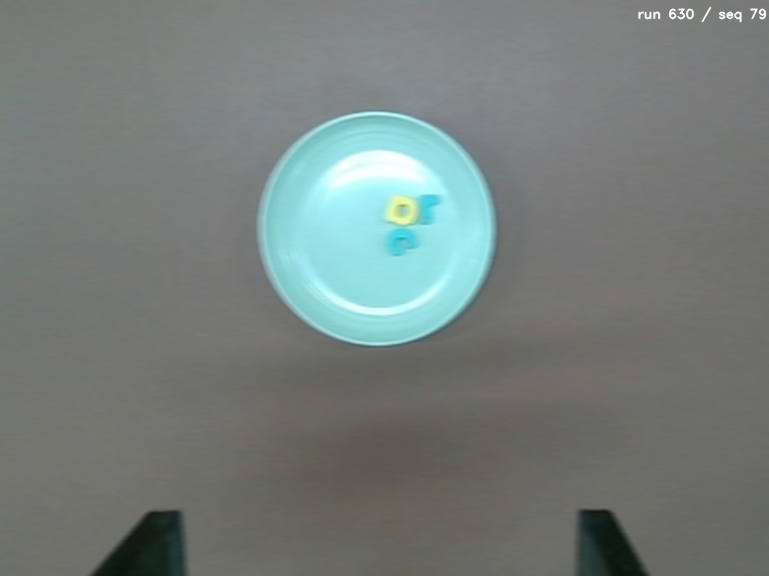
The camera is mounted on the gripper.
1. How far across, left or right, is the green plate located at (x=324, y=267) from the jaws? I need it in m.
left 0.079
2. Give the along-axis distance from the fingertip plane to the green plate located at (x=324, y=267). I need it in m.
0.428
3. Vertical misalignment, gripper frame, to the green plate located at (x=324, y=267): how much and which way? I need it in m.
up 0.029
